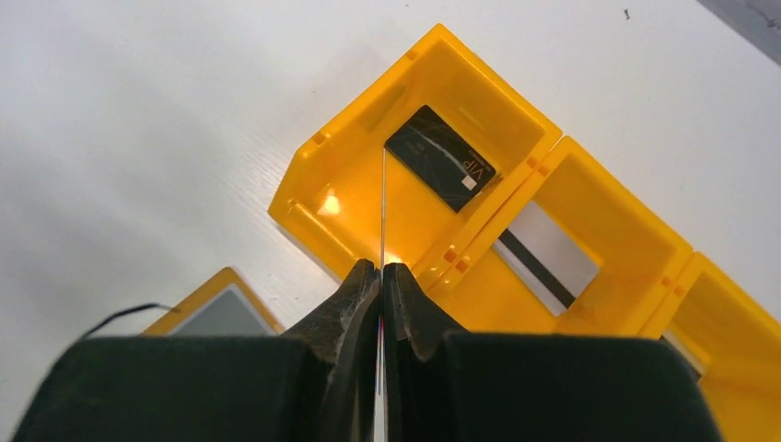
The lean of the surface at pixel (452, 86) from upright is 4 deg.
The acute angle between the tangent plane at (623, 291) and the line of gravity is 2 deg.
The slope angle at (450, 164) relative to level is 2 deg.
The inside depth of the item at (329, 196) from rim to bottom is 7.7 cm.
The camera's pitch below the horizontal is 77 deg.
